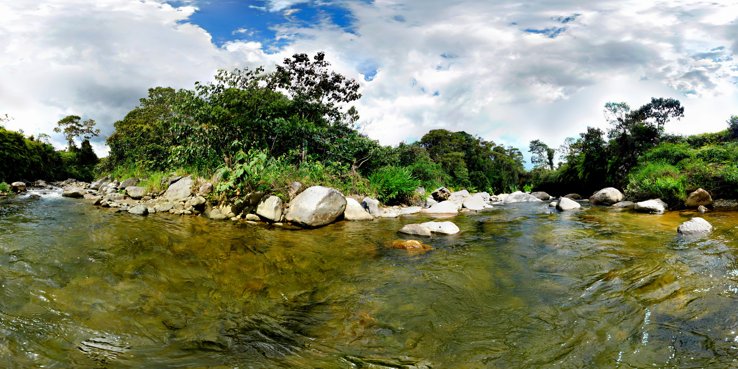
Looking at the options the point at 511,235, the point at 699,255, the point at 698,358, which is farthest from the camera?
the point at 511,235

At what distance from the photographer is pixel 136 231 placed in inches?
318

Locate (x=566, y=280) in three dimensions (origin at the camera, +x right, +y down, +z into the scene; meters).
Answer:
(2.63, 1.28, 4.84)

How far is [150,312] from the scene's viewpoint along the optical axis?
13.1 feet

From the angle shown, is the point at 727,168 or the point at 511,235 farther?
the point at 727,168

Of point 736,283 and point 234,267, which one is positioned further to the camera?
point 234,267

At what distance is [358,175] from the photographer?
14123 millimetres

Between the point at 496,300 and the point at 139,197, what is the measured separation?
605 inches

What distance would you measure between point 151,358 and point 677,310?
4.88 meters

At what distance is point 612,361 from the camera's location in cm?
286

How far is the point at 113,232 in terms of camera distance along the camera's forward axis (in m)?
7.83

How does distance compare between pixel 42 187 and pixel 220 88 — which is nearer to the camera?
pixel 220 88

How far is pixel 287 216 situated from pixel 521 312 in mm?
7268

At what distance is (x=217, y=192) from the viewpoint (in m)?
11.8

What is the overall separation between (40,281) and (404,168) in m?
13.4

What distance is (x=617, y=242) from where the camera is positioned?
21.9 ft

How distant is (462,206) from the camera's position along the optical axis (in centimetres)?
1501

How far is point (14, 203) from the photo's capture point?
13.6 m

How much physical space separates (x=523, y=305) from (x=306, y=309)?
2.44 m

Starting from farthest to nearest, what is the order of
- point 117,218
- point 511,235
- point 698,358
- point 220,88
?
point 220,88 > point 117,218 > point 511,235 > point 698,358

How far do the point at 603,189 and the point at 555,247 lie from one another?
1320cm

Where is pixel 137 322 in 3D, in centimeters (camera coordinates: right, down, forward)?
(-223, 134, 375)

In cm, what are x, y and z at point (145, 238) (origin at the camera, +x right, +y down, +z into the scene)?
(-423, 103, 740)
